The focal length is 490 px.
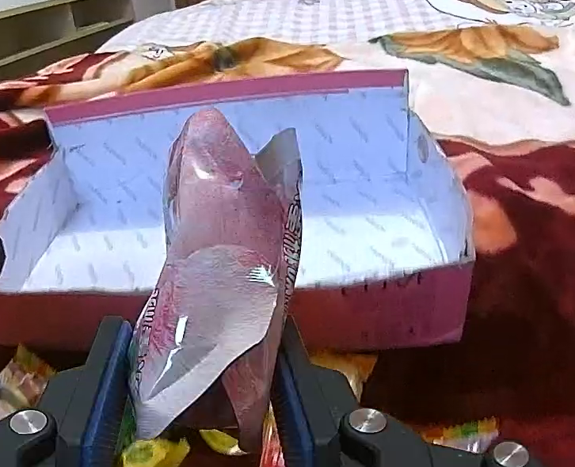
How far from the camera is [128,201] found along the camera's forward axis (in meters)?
0.380

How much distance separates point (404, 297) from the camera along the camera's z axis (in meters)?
0.214

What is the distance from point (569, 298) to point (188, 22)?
1038 mm

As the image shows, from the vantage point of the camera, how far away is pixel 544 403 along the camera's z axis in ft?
0.656

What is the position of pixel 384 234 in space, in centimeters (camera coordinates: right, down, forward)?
(6.2, 0.1, 30.7)

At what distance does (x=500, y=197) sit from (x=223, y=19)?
892 millimetres

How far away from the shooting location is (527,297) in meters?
0.247

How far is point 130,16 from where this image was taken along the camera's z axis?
2080mm

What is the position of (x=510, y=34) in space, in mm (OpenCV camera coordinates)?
(371, -307, 680)

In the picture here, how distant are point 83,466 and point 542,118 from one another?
0.535 meters

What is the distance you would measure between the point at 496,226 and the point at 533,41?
1.772 feet

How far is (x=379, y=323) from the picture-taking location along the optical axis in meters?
0.225

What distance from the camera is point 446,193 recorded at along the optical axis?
27.4 centimetres

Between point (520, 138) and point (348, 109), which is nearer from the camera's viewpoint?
point (348, 109)

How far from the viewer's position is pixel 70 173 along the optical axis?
367 mm

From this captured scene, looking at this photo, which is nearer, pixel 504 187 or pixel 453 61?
pixel 504 187

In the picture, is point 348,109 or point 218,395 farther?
point 348,109

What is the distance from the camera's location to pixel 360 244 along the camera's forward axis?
11.91 inches

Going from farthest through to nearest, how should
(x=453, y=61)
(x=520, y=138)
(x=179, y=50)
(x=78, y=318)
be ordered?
(x=179, y=50)
(x=453, y=61)
(x=520, y=138)
(x=78, y=318)

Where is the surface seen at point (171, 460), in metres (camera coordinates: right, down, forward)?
(-0.046, 0.099, 0.190)

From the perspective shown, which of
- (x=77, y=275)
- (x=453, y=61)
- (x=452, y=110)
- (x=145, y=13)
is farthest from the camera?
(x=145, y=13)

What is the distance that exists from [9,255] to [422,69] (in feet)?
1.819

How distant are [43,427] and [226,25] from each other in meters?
1.023
